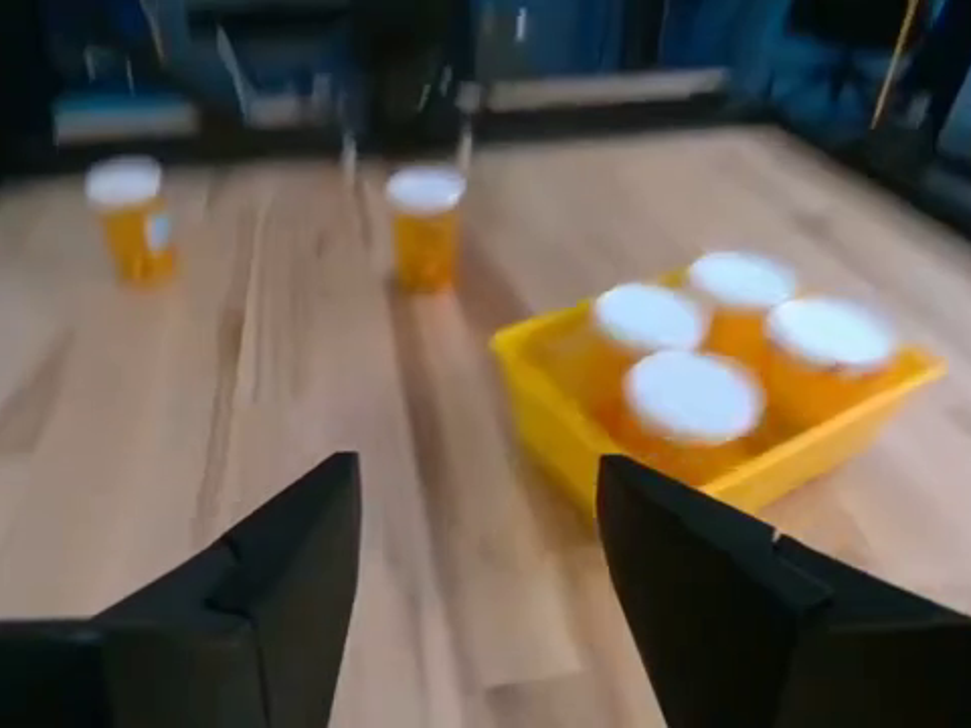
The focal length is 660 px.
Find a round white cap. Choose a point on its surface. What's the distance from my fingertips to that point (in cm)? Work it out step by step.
Where the fingertips would meet: at (490, 479), depth: about 10.9 cm
Round white cap: at (741, 280), depth: about 29.3 cm
Forward = object depth - fingertip depth = 29.3 - 10.9 = 18.4 cm
Right of the fingertips: about 13.0 cm
Down from the fingertips: about -5.7 cm
Total distance = sqrt(forward^2 + right^2 + down^2) = sqrt(18.4^2 + 13.0^2 + (-5.7)^2) = 23.2 cm
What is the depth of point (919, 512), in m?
0.278
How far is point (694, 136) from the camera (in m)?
0.630
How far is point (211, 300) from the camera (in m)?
0.421
